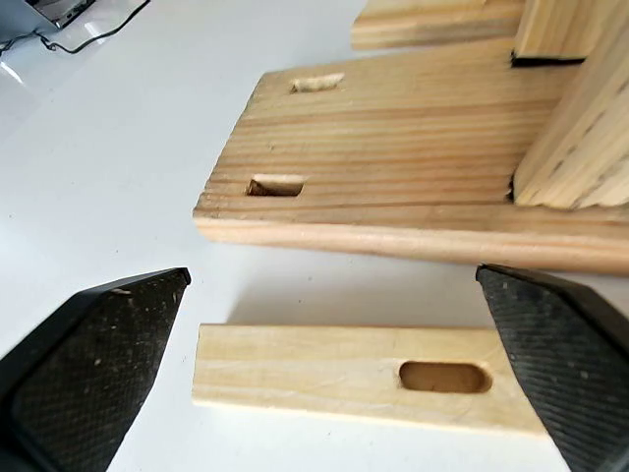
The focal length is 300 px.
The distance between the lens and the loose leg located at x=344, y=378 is 0.117 m.
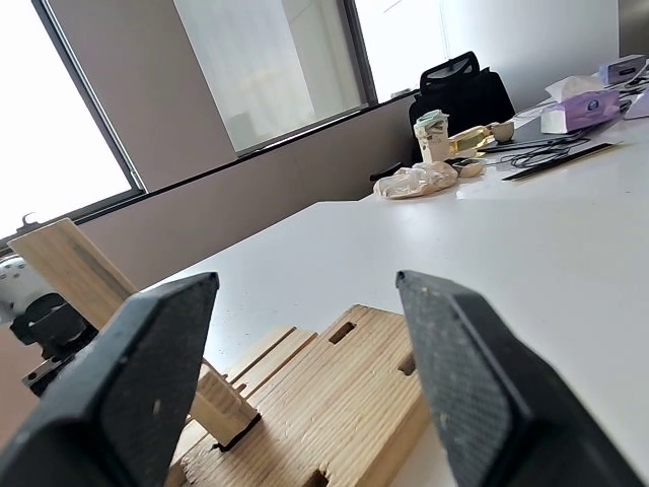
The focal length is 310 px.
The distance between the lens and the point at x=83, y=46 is 1.093 m.
